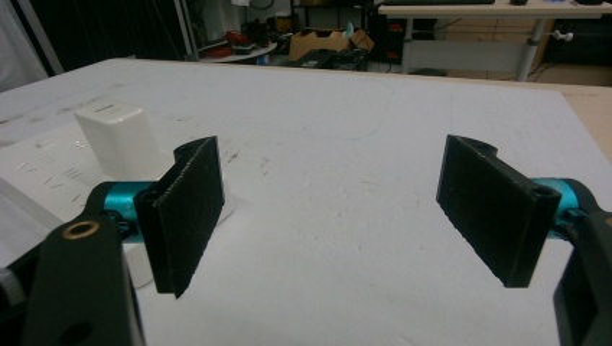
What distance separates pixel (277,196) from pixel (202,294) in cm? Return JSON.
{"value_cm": 9.2}
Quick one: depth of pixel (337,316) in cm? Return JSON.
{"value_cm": 16.1}
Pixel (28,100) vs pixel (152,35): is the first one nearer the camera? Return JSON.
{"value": true}
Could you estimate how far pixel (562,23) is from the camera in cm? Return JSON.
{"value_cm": 157.0}
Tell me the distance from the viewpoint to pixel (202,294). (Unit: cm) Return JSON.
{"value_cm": 17.5}
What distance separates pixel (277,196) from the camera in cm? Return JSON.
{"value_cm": 24.4}
